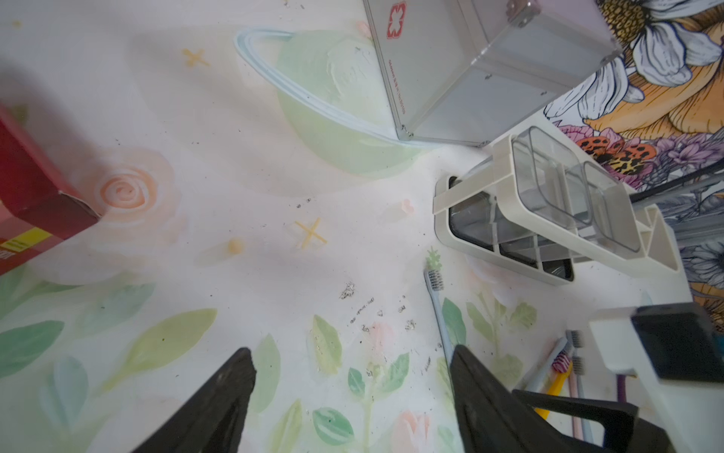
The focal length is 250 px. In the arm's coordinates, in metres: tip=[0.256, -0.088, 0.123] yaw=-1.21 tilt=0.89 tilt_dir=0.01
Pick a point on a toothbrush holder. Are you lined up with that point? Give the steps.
Toothbrush holder: pixel (504, 165)
Going straight down, the gripper lands at: (294, 339)
Gap right in the image ≈ 0.157 m
Gap up in the image ≈ 0.133 m
Image right, in the arm's axes = (cos(yaw), sin(yaw)) = (cos(-1.21), sin(-1.21)) = (0.353, -0.936)
Image up, in the arm's axes = (-sin(yaw), cos(yaw)) = (0.936, 0.353)
Move = gap right × image right + gap up × image up = 0.157 × (0.353, -0.936) + 0.133 × (0.936, 0.353) = (0.180, -0.100) m
Goal = tip + move = (0.256, -0.088) + (0.180, -0.100) = (0.436, -0.188) m
Length of the move = √(0.180² + (-0.100)²) = 0.206 m
Lined up (within 0.02 m)? 0.206 ≥ 0.02, so no
